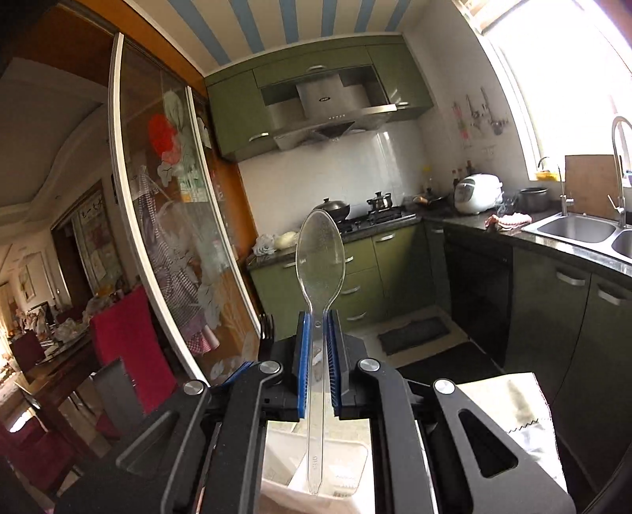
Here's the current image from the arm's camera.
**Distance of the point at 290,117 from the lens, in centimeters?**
About 188 centimeters

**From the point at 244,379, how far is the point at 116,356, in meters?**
About 1.01 meters

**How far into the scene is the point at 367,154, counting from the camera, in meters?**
About 1.98 meters

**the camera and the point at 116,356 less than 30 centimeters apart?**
No

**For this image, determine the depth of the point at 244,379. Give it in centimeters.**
About 7 centimeters

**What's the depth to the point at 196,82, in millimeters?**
About 1281 millimeters

